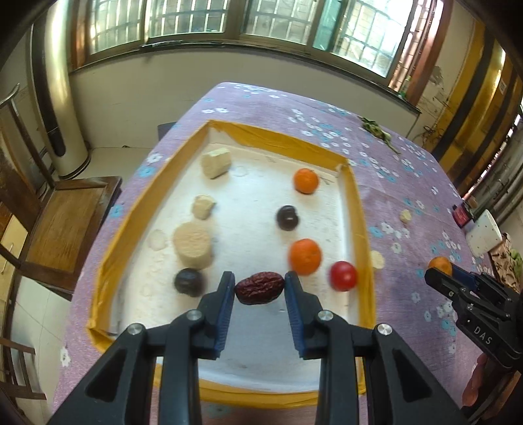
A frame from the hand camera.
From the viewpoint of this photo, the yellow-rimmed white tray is 0.137 meters away.
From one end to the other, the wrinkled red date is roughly 0.029 meters.
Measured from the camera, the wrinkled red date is 0.112 meters away.
